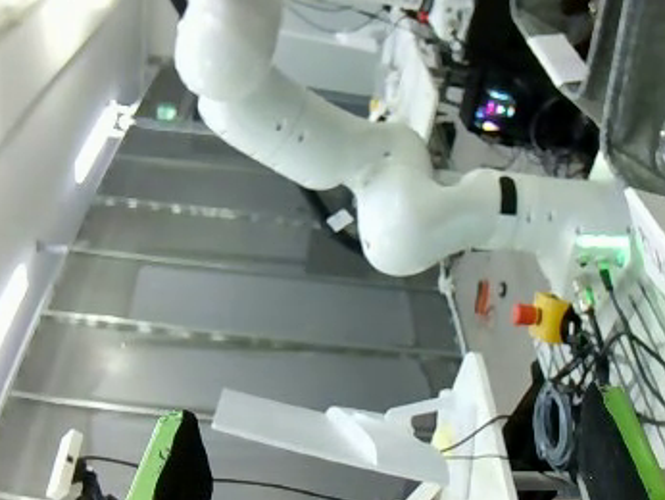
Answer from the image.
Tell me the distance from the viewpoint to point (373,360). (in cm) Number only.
426.4
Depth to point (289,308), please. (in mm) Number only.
4417
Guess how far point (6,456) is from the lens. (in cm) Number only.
328.1
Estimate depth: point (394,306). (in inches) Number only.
181.3
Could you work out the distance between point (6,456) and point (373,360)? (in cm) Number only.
223.5
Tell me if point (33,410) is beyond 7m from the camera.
No
